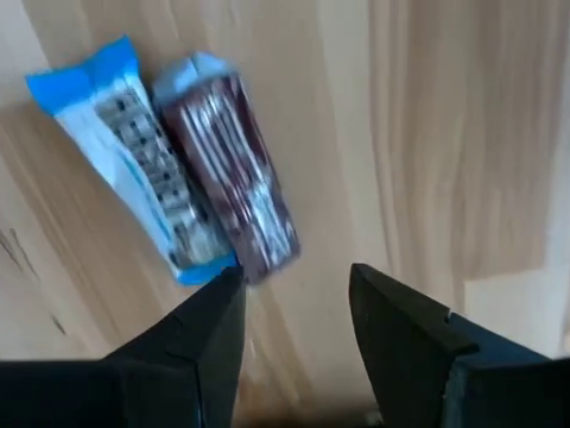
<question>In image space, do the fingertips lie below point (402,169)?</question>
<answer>yes</answer>
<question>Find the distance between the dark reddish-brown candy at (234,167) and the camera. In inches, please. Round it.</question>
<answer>5</answer>
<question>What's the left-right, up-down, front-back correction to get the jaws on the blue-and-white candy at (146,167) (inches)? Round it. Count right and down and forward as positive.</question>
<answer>[-2, -1, 1]</answer>
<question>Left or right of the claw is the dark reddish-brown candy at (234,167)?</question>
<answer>left</answer>
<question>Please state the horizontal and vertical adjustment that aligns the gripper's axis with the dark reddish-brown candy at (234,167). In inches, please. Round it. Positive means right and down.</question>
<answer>[-1, -1]</answer>
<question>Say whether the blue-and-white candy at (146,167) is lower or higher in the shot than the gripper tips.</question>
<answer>higher</answer>
